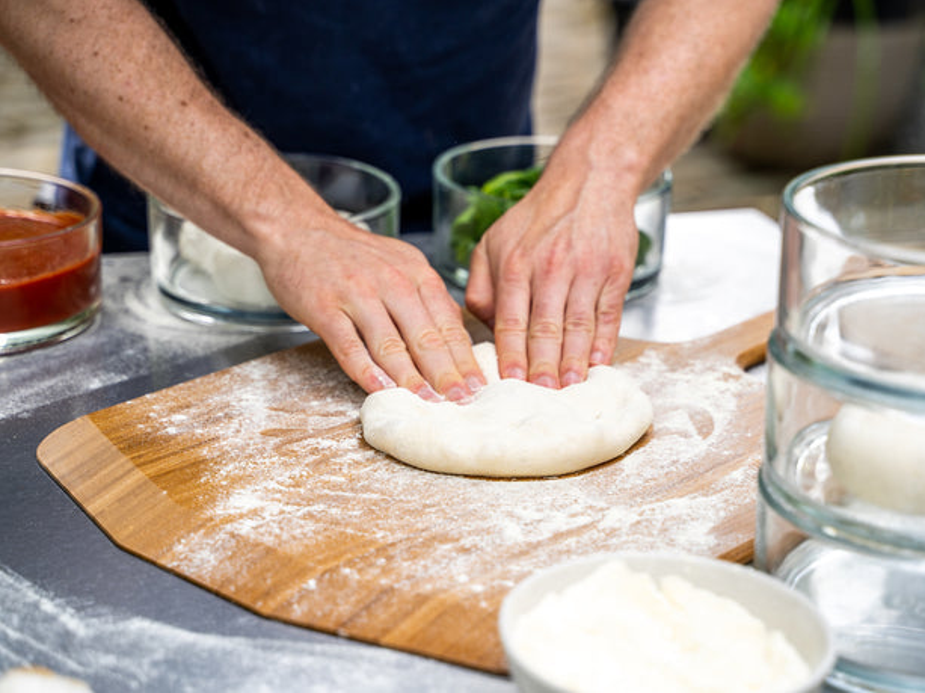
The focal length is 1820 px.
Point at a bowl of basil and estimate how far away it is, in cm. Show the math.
Position in the image: (507, 184)
Edge pixels: (435, 190), (664, 224)
Size in pixels = √((664 − 435)² + (224 − 190)²) = 232 px
True size ≈ 19.1 cm
Distance = focal length × true size / size in pixels = 1820 × 19.1 / 232 = 149.8 cm
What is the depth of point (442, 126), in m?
1.63
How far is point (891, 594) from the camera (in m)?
1.05
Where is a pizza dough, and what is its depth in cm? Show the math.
Position in the image: (512, 425)
Edge pixels: (364, 434), (651, 418)
Size in pixels = √((651 − 364)² + (434 − 418)²) = 287 px
True size ≈ 19.1 cm
Distance = focal length × true size / size in pixels = 1820 × 19.1 / 287 = 121.1 cm
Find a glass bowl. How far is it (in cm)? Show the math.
Position in the image: (233, 272)
Edge pixels: (160, 293), (393, 178)
Size in pixels = √((393 − 160)² + (293 − 178)²) = 260 px
True size ≈ 20.4 cm
Distance = focal length × true size / size in pixels = 1820 × 20.4 / 260 = 142.8 cm
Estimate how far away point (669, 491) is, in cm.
119.0
